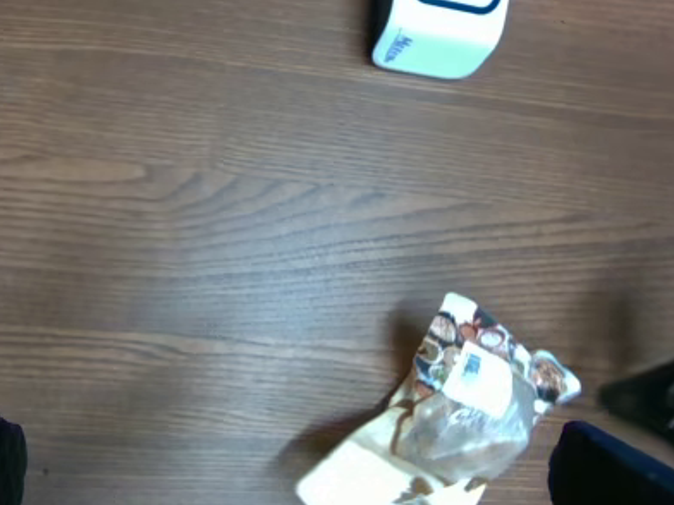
> The white barcode label at (478, 378) closer than 0.15 meters to the fingertips?
no
